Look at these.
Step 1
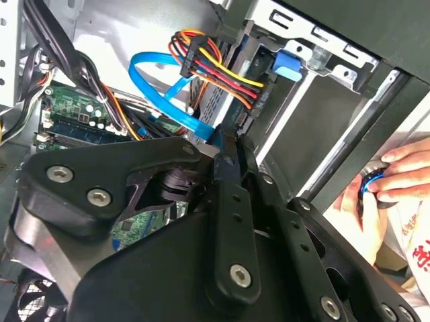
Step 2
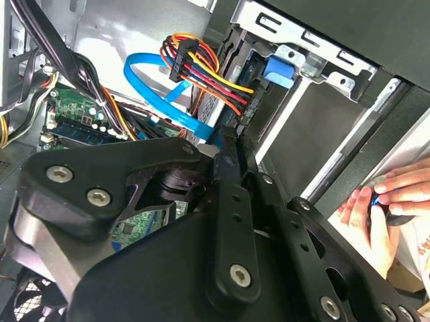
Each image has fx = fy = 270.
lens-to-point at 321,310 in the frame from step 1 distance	6.2 cm
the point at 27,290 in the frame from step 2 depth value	33.1 cm
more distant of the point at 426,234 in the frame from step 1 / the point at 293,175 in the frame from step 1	The point at 426,234 in the frame from step 1
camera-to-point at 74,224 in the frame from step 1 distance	6.4 cm
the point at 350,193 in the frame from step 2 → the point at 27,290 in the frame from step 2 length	38.7 cm
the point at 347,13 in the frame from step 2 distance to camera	12.1 cm
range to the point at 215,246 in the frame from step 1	6.7 cm
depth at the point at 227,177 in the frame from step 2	10.6 cm
